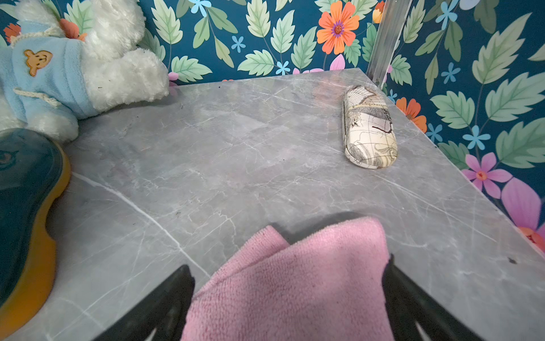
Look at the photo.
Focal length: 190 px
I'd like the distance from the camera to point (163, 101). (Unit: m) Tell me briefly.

Point (163, 101) appears at a camera distance of 0.350 m.

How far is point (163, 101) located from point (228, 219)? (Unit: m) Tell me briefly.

As the crow flies, point (163, 101) to point (228, 219) is 0.274 m.

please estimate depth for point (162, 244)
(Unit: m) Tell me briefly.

The depth of point (162, 244) is 0.183 m.

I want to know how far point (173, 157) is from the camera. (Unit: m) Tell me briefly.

Along the camera's viewing axis, point (173, 157) is 0.258 m out.

